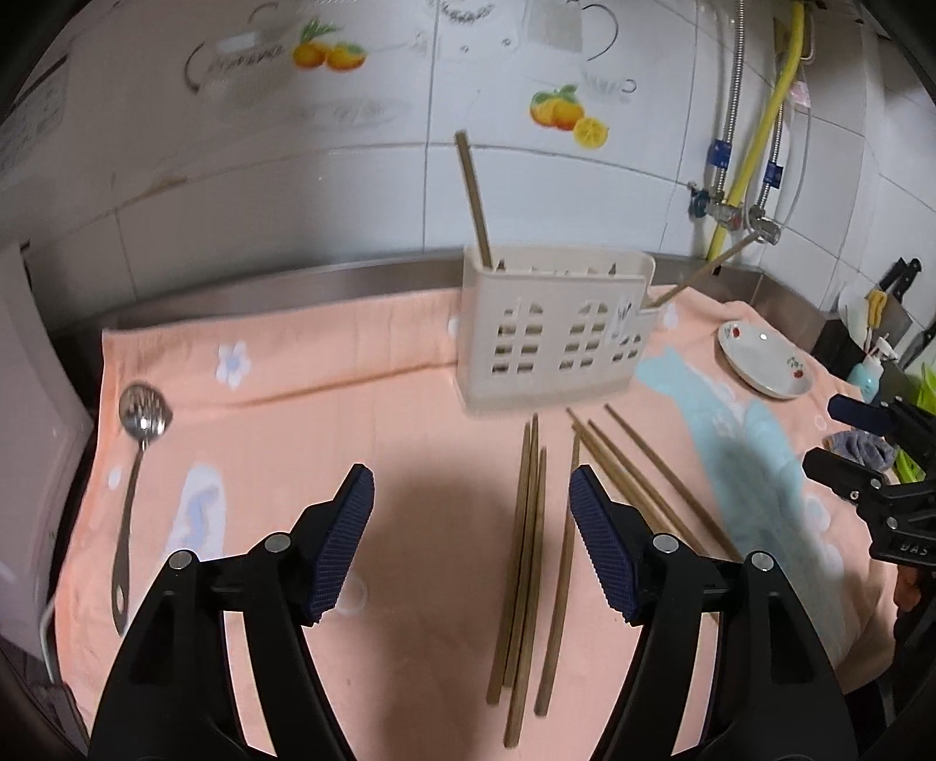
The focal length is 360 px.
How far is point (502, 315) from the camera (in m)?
0.267
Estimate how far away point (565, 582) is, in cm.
21.1
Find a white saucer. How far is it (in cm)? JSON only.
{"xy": [764, 356], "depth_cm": 44.2}
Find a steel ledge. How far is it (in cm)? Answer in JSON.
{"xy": [262, 287], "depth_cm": 28.7}
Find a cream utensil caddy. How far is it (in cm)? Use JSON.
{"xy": [555, 333], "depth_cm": 28.7}
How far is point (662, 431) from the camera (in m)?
0.331
